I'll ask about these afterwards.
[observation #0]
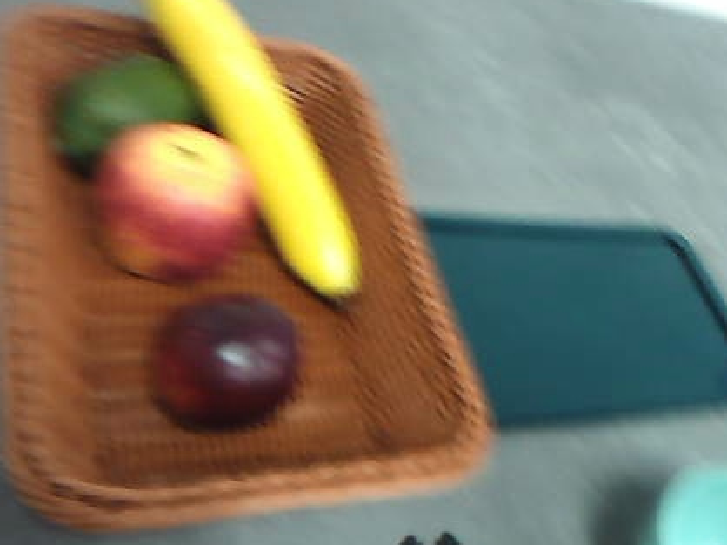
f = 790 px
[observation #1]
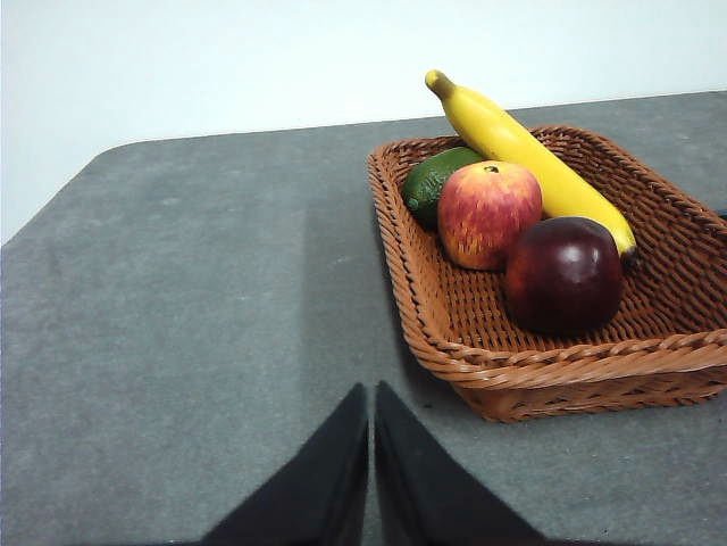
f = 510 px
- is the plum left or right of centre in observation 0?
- Left
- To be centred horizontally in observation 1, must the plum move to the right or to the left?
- Left
